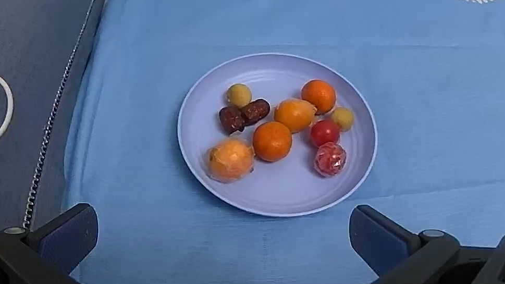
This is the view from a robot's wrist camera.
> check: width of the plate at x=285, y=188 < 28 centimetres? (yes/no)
yes
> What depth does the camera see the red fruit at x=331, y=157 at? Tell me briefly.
About 35.1 centimetres.
